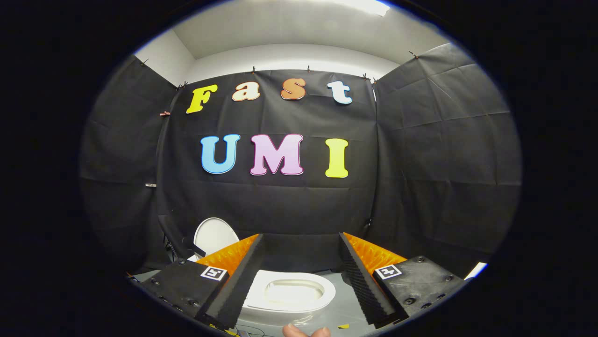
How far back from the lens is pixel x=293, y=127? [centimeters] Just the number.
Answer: 104.5
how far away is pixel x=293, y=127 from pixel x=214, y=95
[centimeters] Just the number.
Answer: 83.2
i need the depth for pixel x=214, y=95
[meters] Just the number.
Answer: 1.000
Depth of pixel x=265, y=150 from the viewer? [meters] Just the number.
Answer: 1.024
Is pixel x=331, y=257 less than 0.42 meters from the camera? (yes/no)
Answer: no
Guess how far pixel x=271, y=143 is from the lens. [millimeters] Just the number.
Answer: 1029
